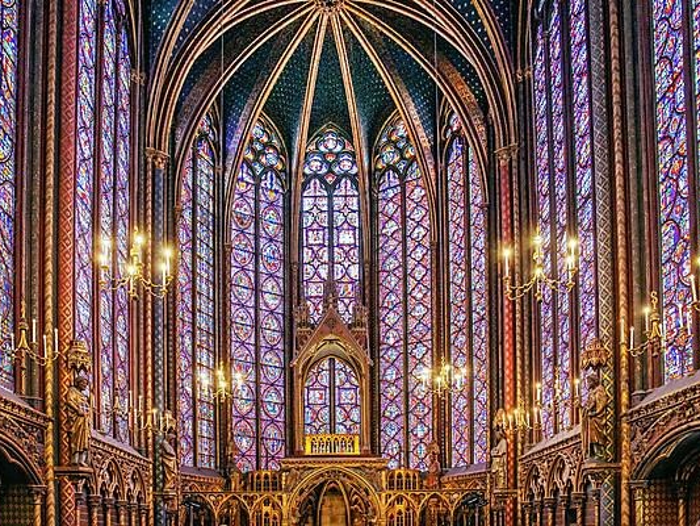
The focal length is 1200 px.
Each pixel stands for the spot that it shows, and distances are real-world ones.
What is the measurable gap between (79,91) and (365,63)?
62.1 feet

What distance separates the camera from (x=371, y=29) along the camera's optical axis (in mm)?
41544

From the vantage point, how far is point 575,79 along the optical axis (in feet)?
93.8

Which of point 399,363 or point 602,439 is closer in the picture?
point 602,439

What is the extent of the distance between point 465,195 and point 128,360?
563 inches

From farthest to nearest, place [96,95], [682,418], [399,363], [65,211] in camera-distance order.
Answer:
1. [399,363]
2. [96,95]
3. [65,211]
4. [682,418]

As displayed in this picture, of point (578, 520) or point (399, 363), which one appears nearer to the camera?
point (578, 520)

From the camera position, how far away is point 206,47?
37790 mm

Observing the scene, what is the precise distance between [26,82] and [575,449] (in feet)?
45.9

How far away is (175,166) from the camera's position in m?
38.0

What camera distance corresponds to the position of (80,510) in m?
26.2

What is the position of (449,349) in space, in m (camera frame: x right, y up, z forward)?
(3.49, -3.01, 41.98)

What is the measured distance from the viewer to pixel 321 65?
43896 mm

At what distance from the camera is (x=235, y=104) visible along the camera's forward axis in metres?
43.2

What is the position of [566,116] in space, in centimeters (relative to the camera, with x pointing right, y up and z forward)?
(526, 356, 2916)

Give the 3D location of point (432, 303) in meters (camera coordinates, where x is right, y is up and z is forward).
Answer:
(2.97, -1.44, 42.98)

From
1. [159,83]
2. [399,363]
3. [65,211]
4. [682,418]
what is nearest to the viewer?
[682,418]

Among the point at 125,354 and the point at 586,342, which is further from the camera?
the point at 125,354

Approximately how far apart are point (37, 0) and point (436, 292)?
2174cm

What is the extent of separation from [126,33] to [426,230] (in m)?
15.1

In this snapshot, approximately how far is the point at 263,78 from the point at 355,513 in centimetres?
1539

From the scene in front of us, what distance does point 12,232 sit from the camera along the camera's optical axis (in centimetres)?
2261

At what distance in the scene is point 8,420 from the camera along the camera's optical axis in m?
20.3
